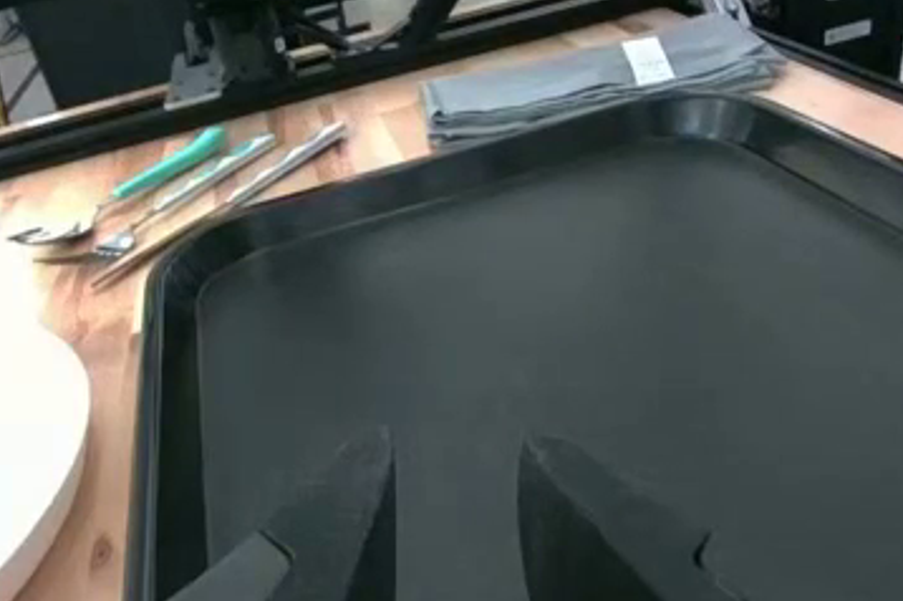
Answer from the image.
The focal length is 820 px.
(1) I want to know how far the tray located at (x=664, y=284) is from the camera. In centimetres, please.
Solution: 39.4
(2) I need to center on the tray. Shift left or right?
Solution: right
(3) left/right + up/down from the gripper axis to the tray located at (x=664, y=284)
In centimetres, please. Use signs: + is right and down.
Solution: 12.5, 6.2
